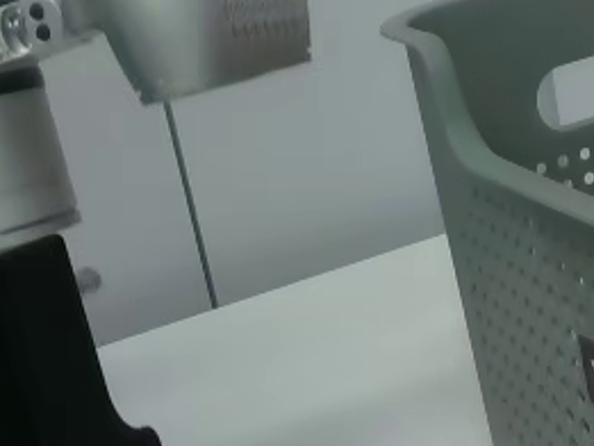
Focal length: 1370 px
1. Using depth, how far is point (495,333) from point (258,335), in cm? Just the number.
31.5
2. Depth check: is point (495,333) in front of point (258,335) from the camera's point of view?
yes
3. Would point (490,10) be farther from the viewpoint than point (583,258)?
yes
